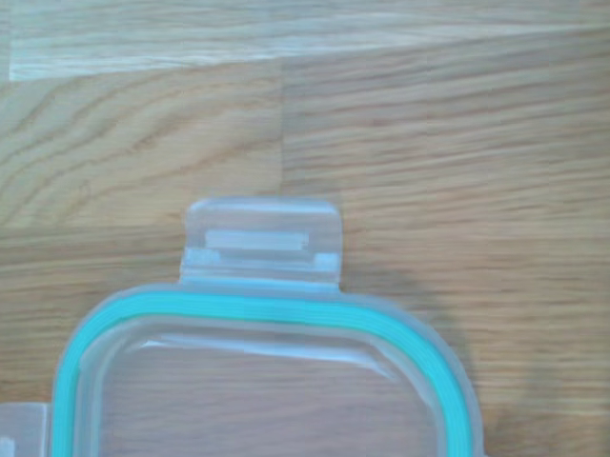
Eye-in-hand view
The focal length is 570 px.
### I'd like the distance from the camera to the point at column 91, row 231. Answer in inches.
7.4 in

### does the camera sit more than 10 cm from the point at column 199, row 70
Yep

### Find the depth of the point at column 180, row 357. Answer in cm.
17.7 cm

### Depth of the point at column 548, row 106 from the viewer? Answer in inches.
6.1 in

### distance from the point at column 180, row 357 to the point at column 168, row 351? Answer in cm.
0.5 cm

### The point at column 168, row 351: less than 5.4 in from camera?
Nope

